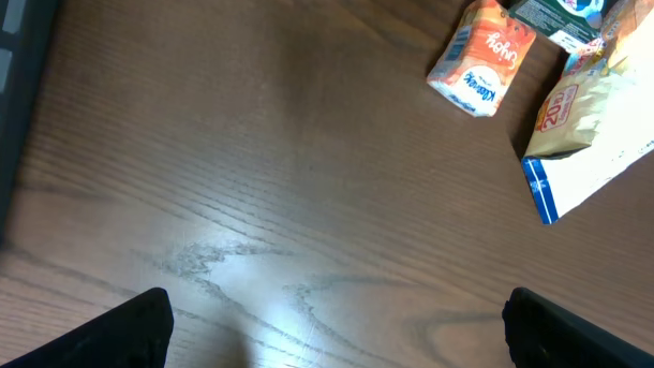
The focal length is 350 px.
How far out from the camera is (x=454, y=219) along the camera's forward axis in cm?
29.7

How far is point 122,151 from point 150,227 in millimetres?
60

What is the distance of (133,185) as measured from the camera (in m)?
0.260

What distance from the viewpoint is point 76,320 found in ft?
0.885

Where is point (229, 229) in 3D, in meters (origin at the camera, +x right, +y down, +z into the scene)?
(-0.076, 0.035, 0.274)

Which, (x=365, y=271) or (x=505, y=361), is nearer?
(x=365, y=271)

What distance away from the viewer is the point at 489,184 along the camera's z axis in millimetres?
297

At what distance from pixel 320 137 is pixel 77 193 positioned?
183mm

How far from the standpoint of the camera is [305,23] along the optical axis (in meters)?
0.259

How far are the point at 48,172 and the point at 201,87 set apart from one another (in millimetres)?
124

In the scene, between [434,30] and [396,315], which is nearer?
[434,30]

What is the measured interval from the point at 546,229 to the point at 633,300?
12.9 centimetres

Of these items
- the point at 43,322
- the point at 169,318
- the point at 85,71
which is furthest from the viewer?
the point at 43,322

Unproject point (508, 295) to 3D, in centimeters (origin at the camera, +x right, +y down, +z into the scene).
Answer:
(16.8, 10.3, 31.5)

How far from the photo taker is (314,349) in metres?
0.298

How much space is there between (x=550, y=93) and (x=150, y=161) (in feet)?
1.036

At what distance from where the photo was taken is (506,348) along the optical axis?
1.061 ft

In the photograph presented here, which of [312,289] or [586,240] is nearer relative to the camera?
[312,289]

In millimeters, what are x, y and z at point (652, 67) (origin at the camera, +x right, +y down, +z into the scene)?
(238, -85, 247)

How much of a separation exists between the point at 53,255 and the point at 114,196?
0.064 metres

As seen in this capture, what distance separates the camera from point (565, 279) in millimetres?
321

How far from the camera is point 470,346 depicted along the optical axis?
0.318 m

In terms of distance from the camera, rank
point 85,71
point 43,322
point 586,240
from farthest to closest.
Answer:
point 586,240 → point 43,322 → point 85,71
